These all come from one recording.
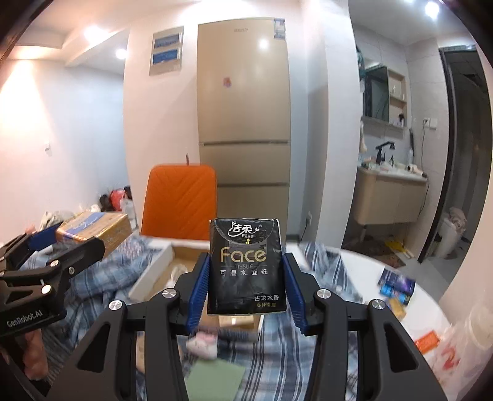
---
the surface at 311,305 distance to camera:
2.7 inches
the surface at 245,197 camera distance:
44.1 inches
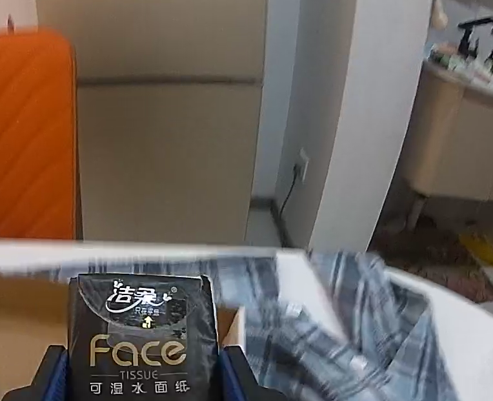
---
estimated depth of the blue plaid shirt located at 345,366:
10.2 inches
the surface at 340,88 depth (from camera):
42.3 inches
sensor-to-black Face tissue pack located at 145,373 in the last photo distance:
4.1 inches
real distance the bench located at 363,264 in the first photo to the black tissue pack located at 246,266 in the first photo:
16.8 inches
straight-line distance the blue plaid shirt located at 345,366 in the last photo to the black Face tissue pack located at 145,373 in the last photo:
7.8 inches
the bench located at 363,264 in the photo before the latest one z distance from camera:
15.6 inches
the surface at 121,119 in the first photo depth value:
100.8 inches
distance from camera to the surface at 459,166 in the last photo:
47.9 inches
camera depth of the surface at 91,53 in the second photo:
31.9 inches
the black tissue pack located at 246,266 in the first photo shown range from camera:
4.4 inches
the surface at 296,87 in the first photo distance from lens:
50.8 inches
